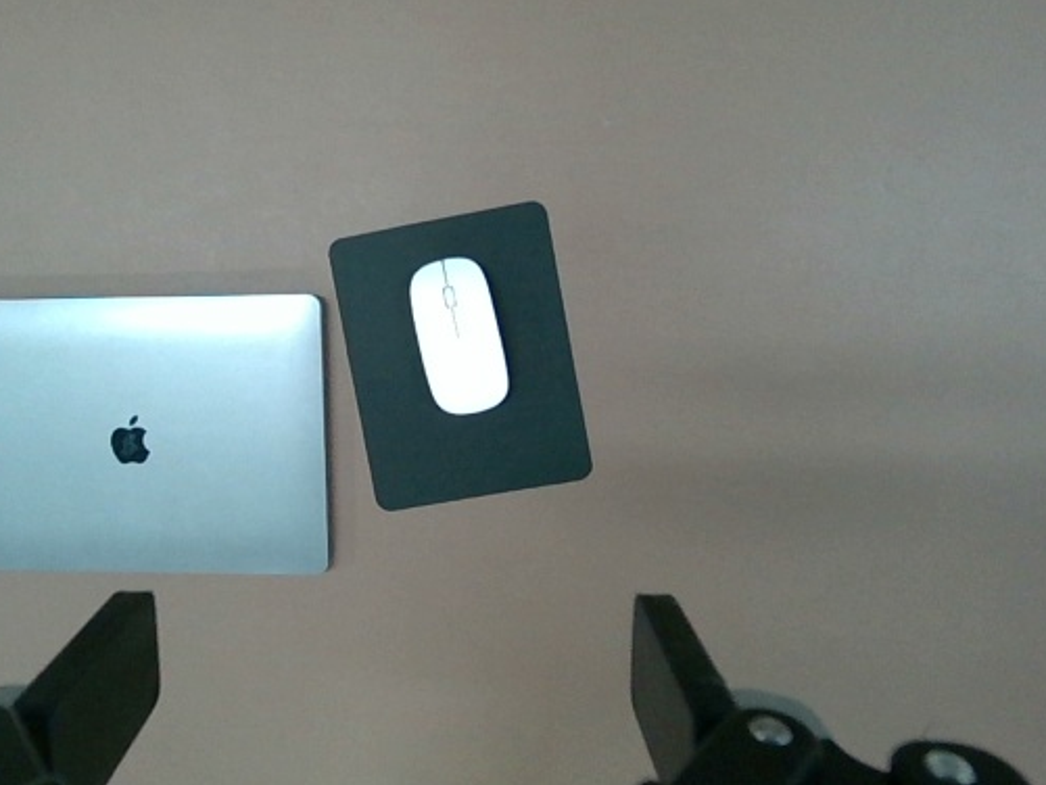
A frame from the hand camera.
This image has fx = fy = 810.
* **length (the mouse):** 11.4 cm
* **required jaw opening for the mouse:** 5.7 cm
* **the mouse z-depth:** 58.4 cm
